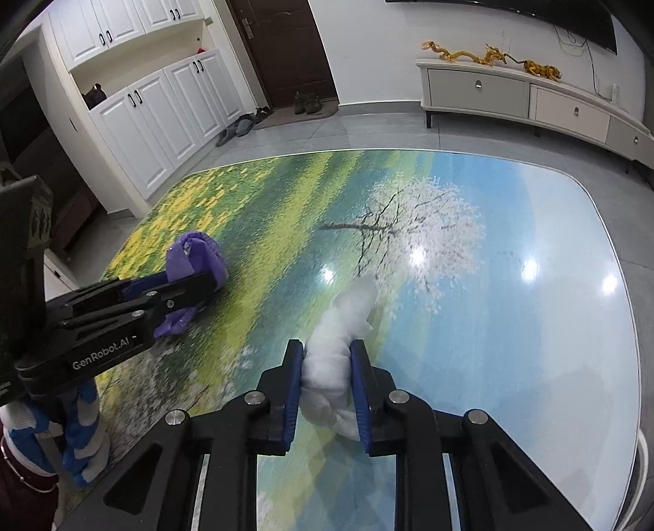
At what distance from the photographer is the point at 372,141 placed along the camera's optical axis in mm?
1332

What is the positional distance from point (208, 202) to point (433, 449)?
32.9 cm

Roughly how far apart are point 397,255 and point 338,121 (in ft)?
5.914

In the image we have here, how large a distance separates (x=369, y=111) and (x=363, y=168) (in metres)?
1.732

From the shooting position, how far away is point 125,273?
10.46 inches

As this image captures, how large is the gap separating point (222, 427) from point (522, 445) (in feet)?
0.429

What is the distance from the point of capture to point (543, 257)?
13.5cm

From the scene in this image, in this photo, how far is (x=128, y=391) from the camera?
0.151 metres

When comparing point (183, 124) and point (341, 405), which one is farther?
point (183, 124)

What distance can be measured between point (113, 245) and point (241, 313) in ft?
6.879

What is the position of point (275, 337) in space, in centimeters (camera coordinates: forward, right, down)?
(15.4, -3.2, 4.4)

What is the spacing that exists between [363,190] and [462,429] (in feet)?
0.659

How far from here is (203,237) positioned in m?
0.175

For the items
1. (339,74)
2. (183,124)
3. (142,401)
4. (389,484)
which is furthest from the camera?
(183,124)

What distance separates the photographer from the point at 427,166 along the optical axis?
8.93 inches

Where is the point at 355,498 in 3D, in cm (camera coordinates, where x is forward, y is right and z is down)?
(8.5, 1.4, 10.7)

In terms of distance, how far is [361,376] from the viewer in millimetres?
90

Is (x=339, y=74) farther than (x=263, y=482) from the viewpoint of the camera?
Yes

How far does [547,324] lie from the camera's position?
0.109 m

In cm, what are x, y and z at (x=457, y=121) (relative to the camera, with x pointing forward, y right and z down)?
(133.5, 82.7, -93.3)

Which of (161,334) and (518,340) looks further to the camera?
(161,334)

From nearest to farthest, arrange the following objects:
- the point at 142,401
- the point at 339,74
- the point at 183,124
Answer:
the point at 142,401, the point at 339,74, the point at 183,124

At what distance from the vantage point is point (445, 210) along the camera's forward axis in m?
0.184
